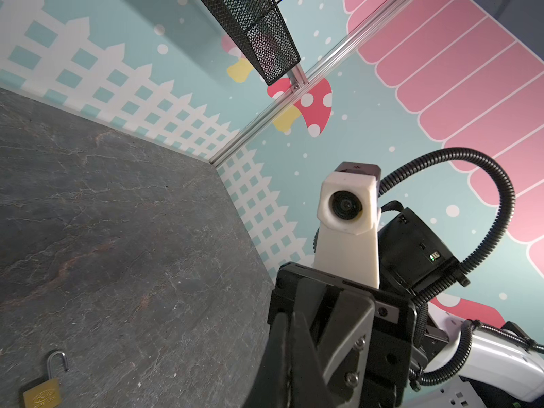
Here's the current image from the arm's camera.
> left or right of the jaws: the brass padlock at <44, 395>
left
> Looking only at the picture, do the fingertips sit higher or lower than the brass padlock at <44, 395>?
higher
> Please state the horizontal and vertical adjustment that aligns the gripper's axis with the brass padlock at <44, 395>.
left by 23.5 centimetres, down by 17.3 centimetres
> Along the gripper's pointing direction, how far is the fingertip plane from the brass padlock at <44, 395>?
5.9 centimetres
